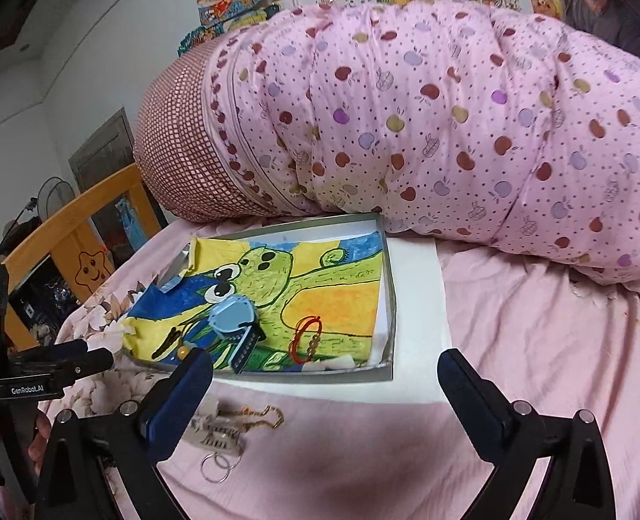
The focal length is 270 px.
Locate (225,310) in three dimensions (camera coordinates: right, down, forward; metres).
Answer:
(-0.106, 0.056, 0.285)

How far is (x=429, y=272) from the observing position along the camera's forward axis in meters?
0.316

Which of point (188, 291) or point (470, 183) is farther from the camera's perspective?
point (188, 291)

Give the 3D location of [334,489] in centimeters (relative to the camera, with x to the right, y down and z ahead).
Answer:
(1.0, 17.2, 14.8)

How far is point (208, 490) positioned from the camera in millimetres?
153

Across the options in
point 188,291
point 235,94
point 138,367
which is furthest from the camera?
point 188,291

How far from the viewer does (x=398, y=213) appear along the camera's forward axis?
0.336 m

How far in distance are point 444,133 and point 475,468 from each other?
0.302m

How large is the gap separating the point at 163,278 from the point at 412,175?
402 mm

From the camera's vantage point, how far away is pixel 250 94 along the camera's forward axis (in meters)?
0.299

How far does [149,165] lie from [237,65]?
28.3cm

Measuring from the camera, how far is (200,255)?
1.467 feet

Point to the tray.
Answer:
(387, 302)

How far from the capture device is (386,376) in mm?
212

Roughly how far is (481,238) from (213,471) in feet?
1.279

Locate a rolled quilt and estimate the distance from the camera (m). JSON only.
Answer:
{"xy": [461, 122], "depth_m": 0.216}

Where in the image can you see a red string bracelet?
(306, 339)

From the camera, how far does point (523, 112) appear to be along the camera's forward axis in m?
0.179

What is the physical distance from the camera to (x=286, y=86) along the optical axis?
28.1 centimetres

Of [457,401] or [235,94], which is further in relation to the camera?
[235,94]

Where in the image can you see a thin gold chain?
(260, 416)
